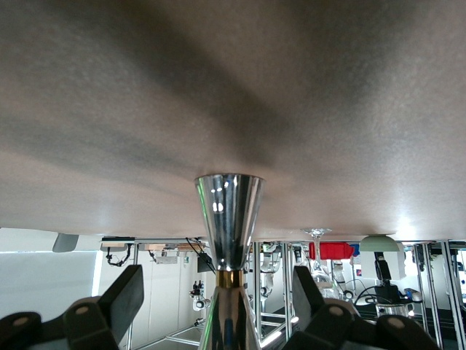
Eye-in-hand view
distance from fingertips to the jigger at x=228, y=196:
6 cm
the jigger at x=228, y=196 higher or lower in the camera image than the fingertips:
higher
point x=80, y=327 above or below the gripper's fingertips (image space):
below
